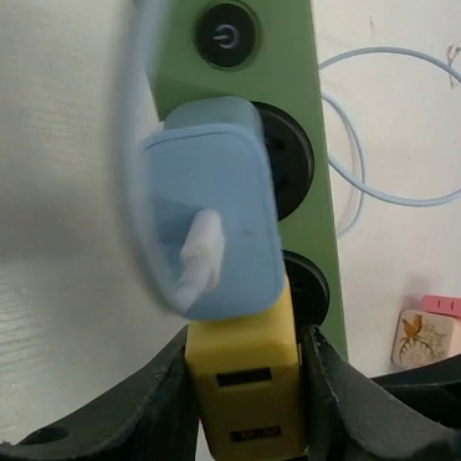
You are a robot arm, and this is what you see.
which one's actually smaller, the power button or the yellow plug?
the power button

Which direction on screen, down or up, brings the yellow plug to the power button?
up

